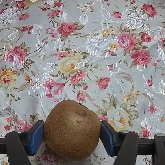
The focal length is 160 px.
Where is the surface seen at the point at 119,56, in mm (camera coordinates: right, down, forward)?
(49, -34, 210)

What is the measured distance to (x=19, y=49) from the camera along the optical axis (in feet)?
0.678

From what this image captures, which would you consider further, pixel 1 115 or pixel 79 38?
pixel 79 38

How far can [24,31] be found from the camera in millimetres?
213

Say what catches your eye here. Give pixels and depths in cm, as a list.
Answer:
- brown kiwi [72,129]: 12.2 cm
- cloth [71,41]: 21.2 cm

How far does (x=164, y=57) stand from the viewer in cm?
21.4

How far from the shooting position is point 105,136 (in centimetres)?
12.2

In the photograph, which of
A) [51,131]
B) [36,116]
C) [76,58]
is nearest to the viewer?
[51,131]

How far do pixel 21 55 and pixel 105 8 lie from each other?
14.0 centimetres

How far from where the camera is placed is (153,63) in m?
0.212

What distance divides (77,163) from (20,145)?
0.400ft

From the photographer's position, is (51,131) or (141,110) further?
(141,110)

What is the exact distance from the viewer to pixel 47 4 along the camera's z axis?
22.3 centimetres

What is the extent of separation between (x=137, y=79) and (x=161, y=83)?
37 millimetres

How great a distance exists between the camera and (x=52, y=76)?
199mm

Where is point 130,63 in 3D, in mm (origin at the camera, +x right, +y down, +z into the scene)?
(64, -25, 210)

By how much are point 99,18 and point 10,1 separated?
0.147 metres

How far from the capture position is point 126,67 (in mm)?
208
